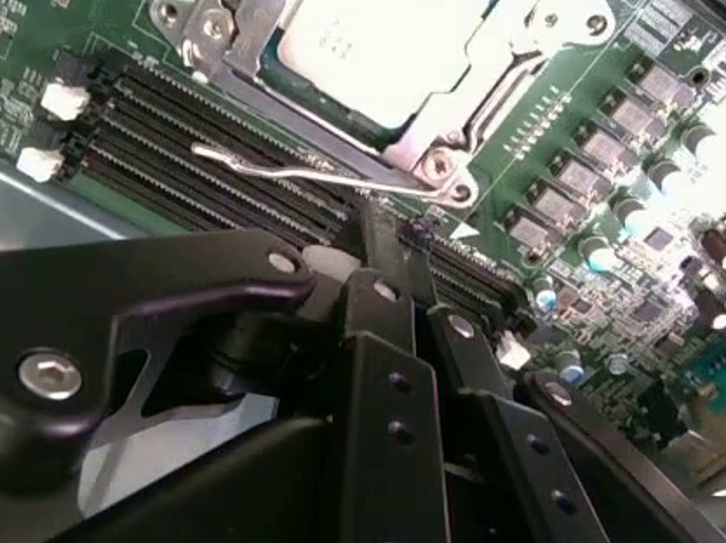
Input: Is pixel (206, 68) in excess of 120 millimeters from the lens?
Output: Yes
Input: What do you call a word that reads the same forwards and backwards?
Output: A palindrome
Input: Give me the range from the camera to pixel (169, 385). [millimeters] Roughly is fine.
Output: 103 millimeters
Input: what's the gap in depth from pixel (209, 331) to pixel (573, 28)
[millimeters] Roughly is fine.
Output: 73 millimeters
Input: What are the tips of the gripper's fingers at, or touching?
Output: The fingertips are at the row of long black slots on the circuit board and appear to be touching them.
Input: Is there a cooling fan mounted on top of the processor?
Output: No, the top of the processor is uncovered.
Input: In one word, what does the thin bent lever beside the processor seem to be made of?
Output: Metal
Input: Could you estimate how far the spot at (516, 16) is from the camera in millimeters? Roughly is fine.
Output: 170 millimeters
